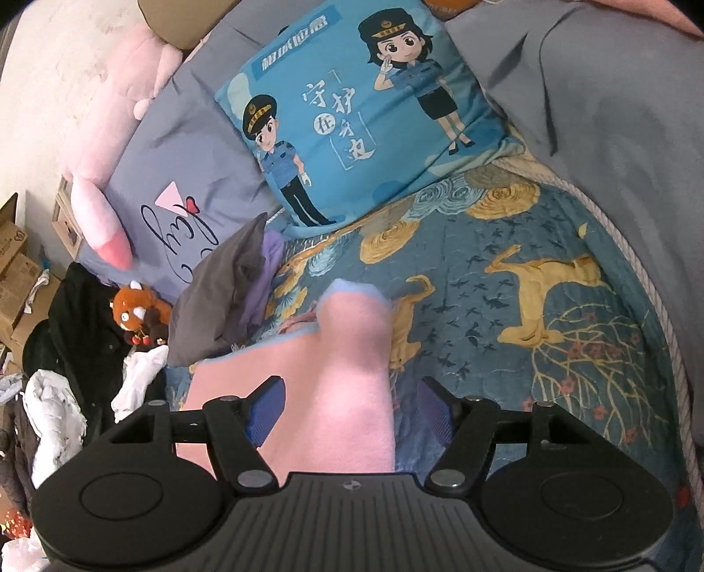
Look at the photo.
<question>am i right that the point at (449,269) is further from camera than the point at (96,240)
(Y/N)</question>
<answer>N.</answer>
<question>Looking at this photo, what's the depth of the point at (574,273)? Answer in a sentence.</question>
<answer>The point at (574,273) has a depth from the camera of 21.9 centimetres.</answer>
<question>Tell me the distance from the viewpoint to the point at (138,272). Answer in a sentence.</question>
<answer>The point at (138,272) sits 85.9 centimetres from the camera.</answer>
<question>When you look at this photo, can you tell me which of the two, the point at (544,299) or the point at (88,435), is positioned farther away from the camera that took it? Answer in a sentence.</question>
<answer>Out of the point at (544,299) and the point at (88,435), the one further from the camera is the point at (88,435).</answer>
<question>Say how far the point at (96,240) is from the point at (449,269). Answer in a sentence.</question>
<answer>distance from the point at (96,240) to the point at (449,269) is roughly 88.2 centimetres</answer>
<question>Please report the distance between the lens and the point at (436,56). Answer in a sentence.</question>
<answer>From the lens, the point at (436,56) is about 33.2 centimetres away.</answer>
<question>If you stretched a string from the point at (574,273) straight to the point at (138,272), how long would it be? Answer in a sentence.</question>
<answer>distance from the point at (574,273) to the point at (138,272) is roughly 107.6 centimetres</answer>
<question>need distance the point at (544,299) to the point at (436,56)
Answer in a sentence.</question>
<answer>The segment joining the point at (544,299) and the point at (436,56) has a length of 35.0 centimetres.</answer>
